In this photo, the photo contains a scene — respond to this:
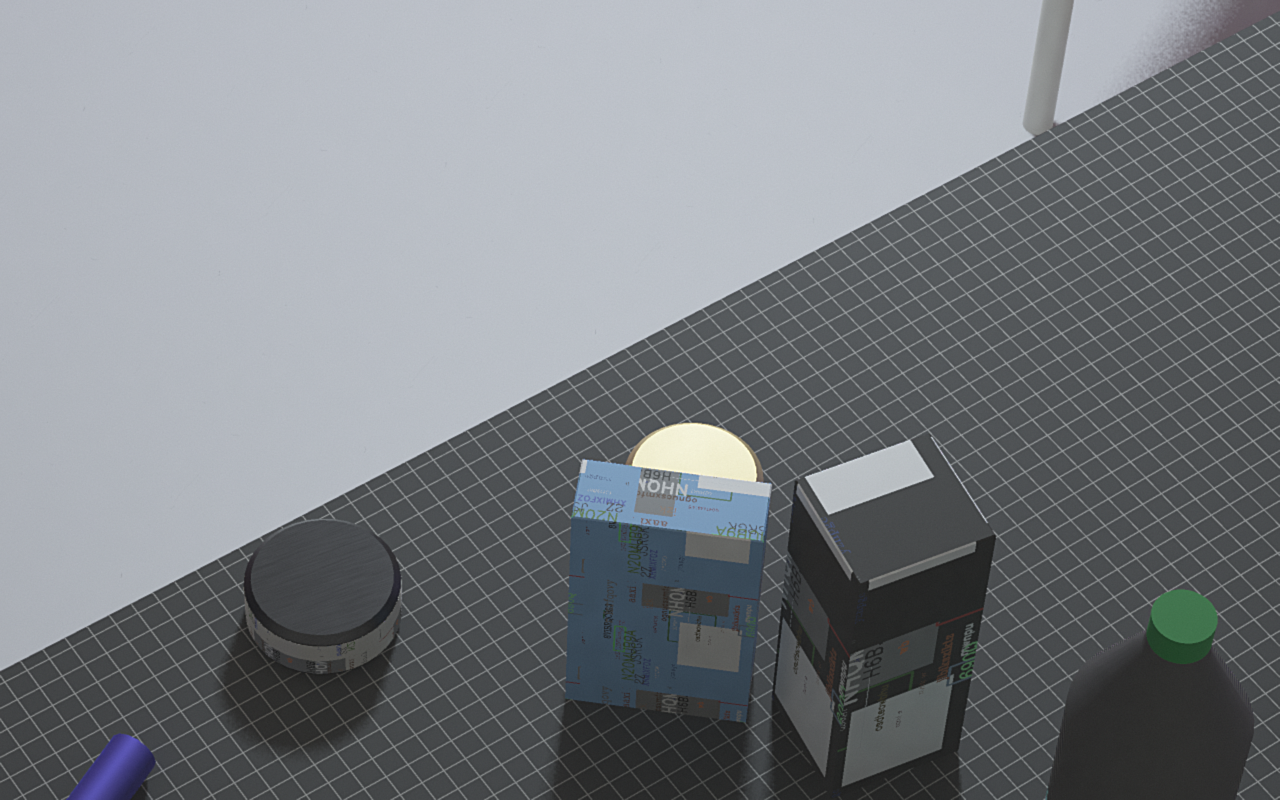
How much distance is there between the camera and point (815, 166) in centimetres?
349.6

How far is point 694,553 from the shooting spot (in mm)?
1949

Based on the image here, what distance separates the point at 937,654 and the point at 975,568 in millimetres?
68

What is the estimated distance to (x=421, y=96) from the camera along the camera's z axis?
11.596 feet

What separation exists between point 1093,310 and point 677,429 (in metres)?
0.330

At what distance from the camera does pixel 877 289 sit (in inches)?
88.84

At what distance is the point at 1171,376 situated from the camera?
2.222 m

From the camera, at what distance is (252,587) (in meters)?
2.061

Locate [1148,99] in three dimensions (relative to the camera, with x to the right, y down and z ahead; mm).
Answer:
(313, -185, 2362)

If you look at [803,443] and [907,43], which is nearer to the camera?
[803,443]

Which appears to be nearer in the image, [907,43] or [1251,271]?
[1251,271]

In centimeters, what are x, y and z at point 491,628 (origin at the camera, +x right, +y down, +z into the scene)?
(-8.1, 12.5, 209.3)

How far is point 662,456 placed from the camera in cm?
203.2

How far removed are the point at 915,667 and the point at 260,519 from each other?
133.7 cm

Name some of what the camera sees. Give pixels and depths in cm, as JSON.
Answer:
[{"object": "box", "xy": [880, 613], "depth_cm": 191.0}]

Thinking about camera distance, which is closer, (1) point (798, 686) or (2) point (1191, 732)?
(2) point (1191, 732)

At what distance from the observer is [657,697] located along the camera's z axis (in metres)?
2.052

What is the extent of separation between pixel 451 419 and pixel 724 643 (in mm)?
1311
